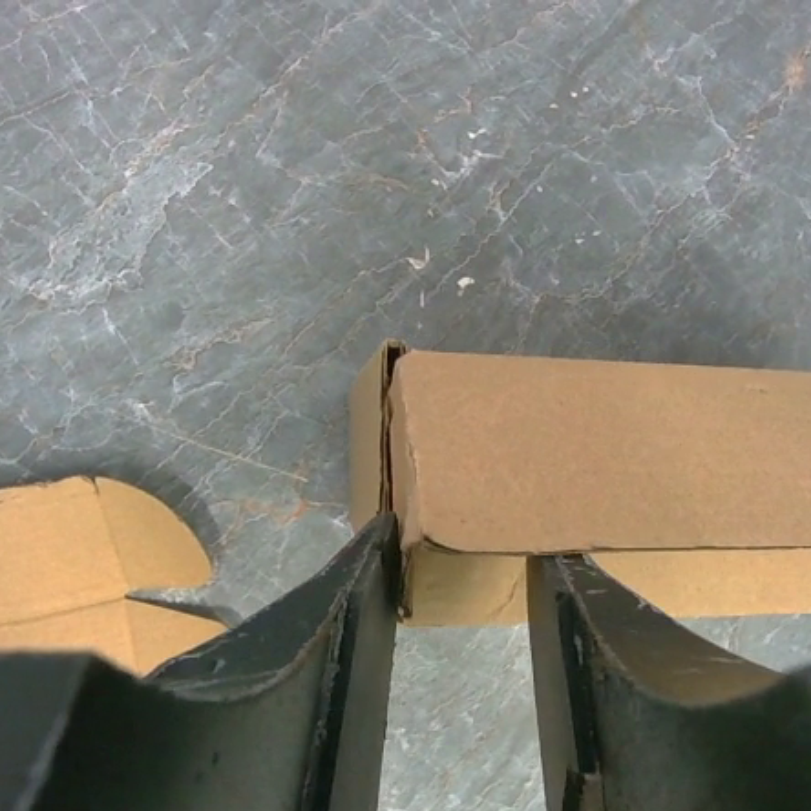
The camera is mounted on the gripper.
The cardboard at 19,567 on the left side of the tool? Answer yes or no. Yes.
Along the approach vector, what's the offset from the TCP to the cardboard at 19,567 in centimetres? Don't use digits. Seven centimetres.
